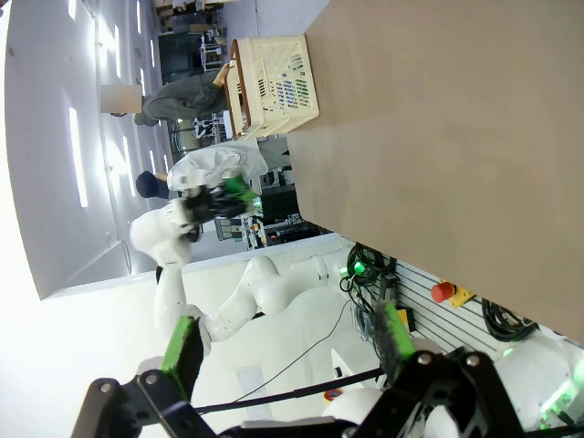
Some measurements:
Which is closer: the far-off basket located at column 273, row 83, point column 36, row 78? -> The far-off basket located at column 273, row 83
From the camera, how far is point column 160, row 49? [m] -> 5.094 meters
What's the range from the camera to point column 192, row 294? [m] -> 1.753 meters
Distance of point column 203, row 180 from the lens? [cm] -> 178.7 centimeters
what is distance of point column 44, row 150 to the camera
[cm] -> 203.4 centimeters
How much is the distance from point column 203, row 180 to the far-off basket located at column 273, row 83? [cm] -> 105.0 centimeters
